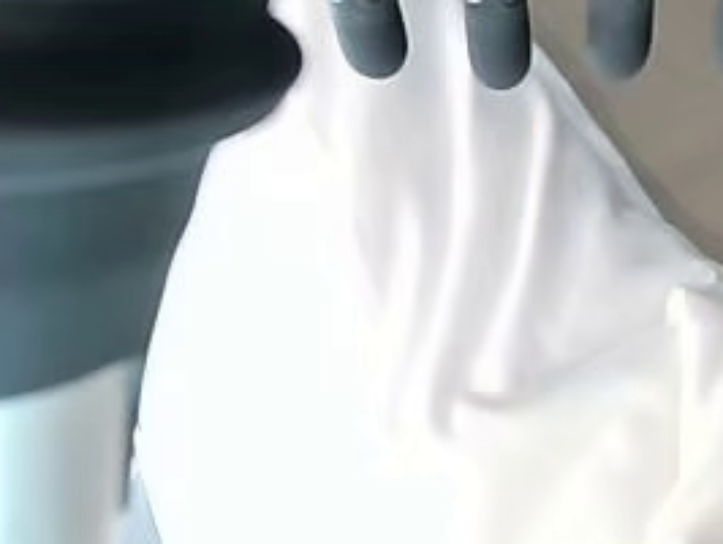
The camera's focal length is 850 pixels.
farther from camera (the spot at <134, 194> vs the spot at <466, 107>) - The spot at <466, 107>.
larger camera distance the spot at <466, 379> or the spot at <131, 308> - The spot at <466, 379>.
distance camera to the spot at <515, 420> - 31.3 centimetres.
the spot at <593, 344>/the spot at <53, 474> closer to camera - The spot at <53, 474>.
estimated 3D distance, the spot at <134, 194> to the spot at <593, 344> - 26.7 centimetres.
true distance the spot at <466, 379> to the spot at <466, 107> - 11.1 centimetres.
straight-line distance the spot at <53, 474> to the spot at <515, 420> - 25.4 centimetres.
